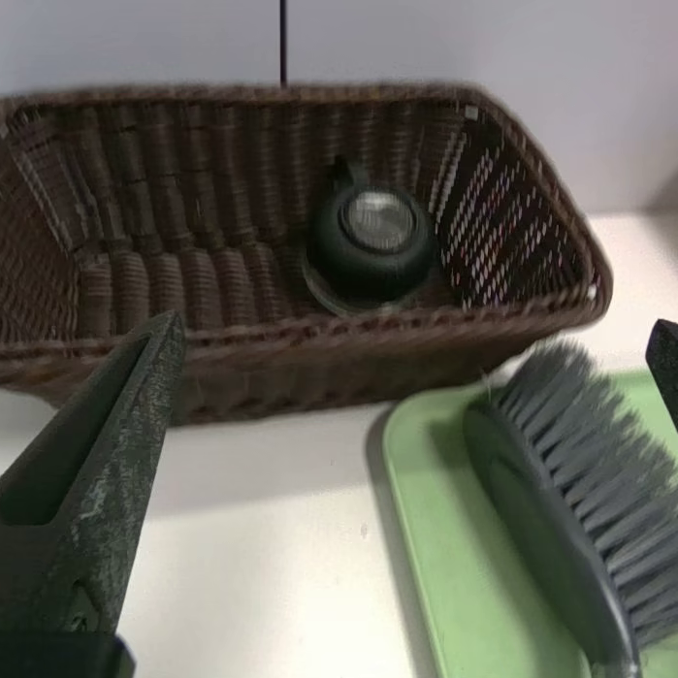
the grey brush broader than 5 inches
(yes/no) No.
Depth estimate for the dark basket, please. It's roughly 14.9 inches from the lens.
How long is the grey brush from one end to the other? Probably 5.4 inches.
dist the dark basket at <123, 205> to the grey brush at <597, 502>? roughly 12.3 inches
